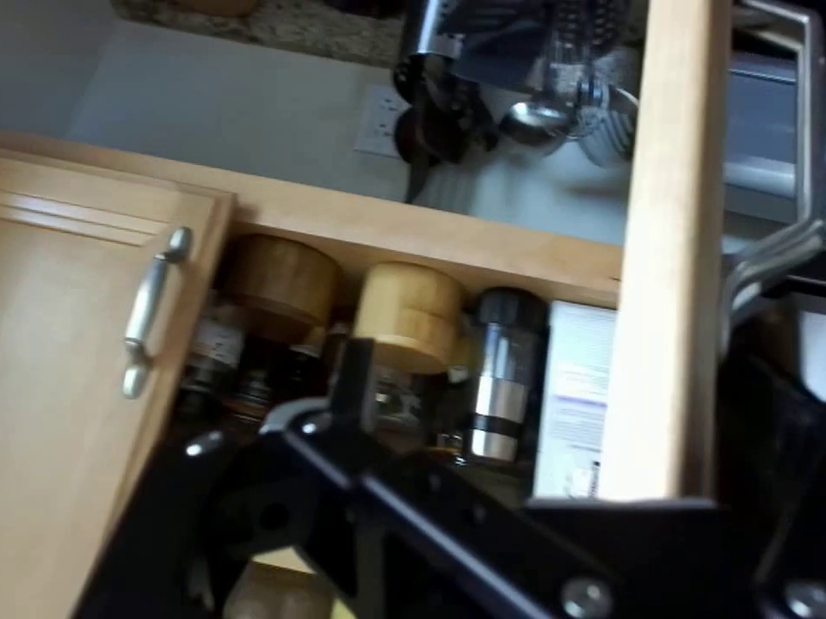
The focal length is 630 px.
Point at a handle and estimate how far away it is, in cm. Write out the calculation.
Pixel: (151, 289)
Endpoints: (123, 392), (177, 229)
Apparent span = sqrt((177 - 123)**2 + (392 - 229)**2) = 172 px
Physical span ~ 11.9 cm
Depth = focal length * physical span / apparent span = 630 * 11.9 / 172 = 43.6 cm
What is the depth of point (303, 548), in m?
0.115
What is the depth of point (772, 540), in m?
0.081
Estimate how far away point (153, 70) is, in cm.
89.0
